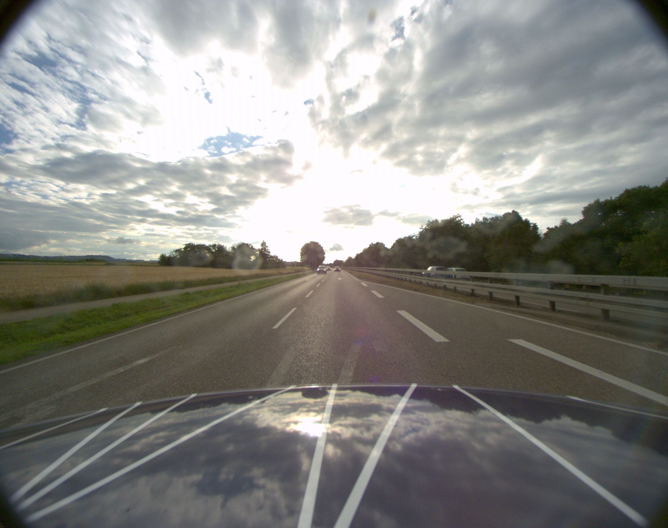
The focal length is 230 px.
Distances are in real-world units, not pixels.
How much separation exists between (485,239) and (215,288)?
161 ft

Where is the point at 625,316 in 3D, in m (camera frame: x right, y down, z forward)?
(5.93, 1.01, 4.79)

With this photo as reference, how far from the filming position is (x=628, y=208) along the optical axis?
27.9m

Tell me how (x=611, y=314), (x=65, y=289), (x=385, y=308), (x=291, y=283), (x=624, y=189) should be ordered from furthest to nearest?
(x=624, y=189) → (x=291, y=283) → (x=65, y=289) → (x=385, y=308) → (x=611, y=314)

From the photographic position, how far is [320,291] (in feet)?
49.9

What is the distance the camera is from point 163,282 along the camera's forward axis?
812 inches

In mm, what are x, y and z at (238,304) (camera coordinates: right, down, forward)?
(-4502, 1732, 10859)

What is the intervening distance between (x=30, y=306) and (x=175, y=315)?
29.4 feet

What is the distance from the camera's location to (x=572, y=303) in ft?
19.6

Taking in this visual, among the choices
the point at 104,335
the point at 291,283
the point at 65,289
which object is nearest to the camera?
the point at 104,335

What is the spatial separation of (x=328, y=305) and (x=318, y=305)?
489 mm

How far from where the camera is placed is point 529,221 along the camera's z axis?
47646mm

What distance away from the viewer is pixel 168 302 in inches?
566

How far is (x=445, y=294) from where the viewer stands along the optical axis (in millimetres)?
11825

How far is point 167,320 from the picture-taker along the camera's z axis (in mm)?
7862

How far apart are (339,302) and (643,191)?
40.1m

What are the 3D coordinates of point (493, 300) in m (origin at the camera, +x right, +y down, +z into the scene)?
(6.46, 1.40, 9.58)

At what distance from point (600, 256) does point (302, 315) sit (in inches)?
1565

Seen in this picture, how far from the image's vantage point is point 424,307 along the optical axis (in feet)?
29.6

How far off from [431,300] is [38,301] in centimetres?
1891

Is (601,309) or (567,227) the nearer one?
(601,309)

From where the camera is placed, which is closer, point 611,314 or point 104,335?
point 611,314

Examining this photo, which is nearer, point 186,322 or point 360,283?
point 186,322
